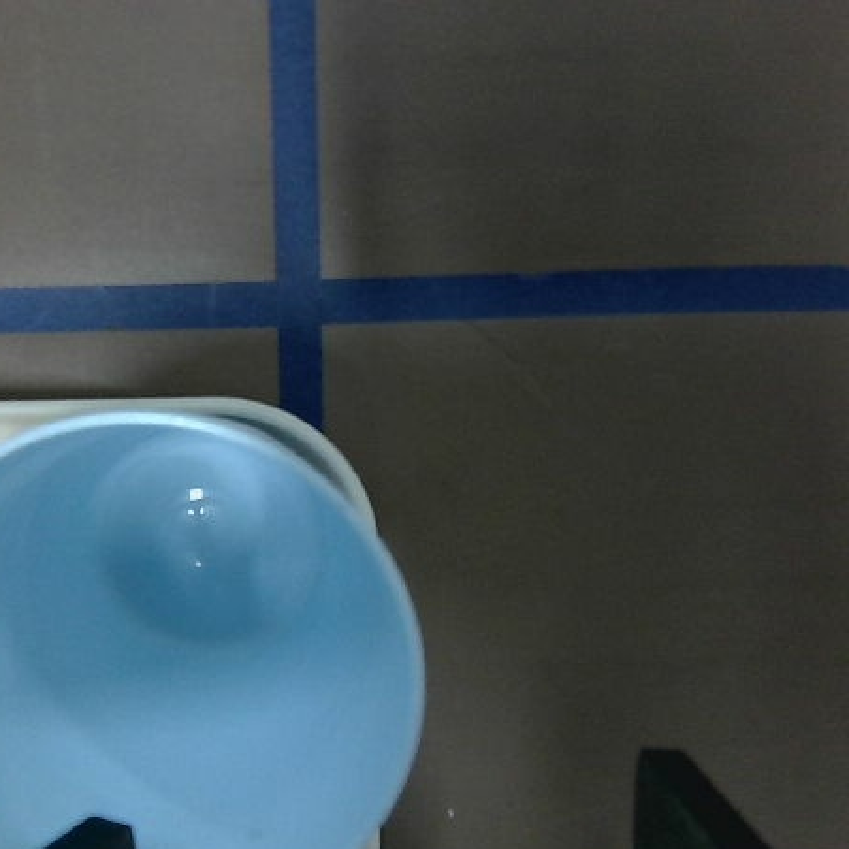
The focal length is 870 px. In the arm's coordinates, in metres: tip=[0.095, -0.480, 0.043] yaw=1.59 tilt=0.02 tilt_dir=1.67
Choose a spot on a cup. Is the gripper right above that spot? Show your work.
Cup: pixel (142, 625)
Going straight down, the gripper lands at: (361, 673)
Offset right in the picture ~ -0.050 m
Offset up in the picture ~ 0.016 m
Picture right, in the arm's axes = (cos(yaw), sin(yaw)) = (cos(1.59), sin(1.59)) = (-0.019, 1.000)
Picture up, in the arm's axes = (-sin(yaw), cos(yaw)) = (-1.000, -0.019)
Move = offset right * picture right + offset up * picture up = -0.050 * (-0.019, 1.000) + 0.016 * (-1.000, -0.019) = (-0.015, -0.050) m
Target = tip + move = (0.095, -0.480) + (-0.015, -0.050) = (0.080, -0.530) m
Distance to move = sqrt((-0.015)**2 + (-0.050)**2) = 0.052 m
Lined up (within 0.02 m)? 0.052 >= 0.02, so no
